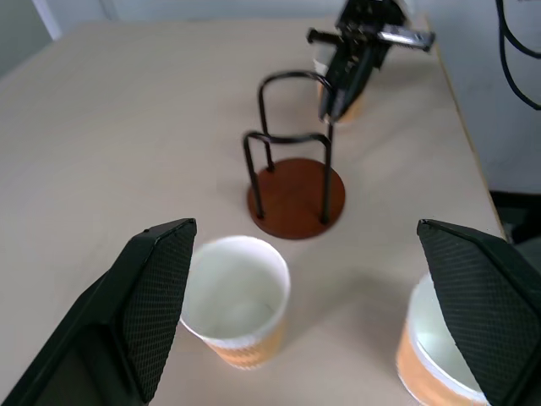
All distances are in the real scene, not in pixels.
Q1. Estimate the distance that separates the spot at (238, 232) and the spot at (256, 248).
A1. 11.2 cm

Q2. whether the spot at (511, 254) is farther from the viewer than the spot at (238, 232)
A2. no

Q3. What is the direct line distance between the spot at (498, 300) and the spot at (492, 307)?
A3. 0.3 cm

Q4. Please compute the straight-line distance between the spot at (240, 370) and the spot at (511, 254).
A4. 23.6 cm

Q5. How far away from the viewer does the spot at (334, 70) sit?
A5. 30.4 cm

